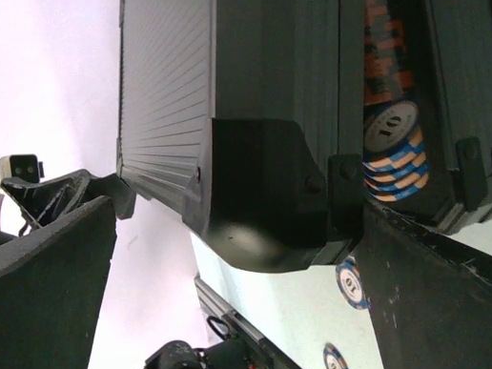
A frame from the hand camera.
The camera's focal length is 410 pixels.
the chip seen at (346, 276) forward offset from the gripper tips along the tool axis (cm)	5.2
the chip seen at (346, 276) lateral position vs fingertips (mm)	right: 92
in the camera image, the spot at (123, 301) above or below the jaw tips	below
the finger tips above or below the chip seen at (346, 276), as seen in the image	above
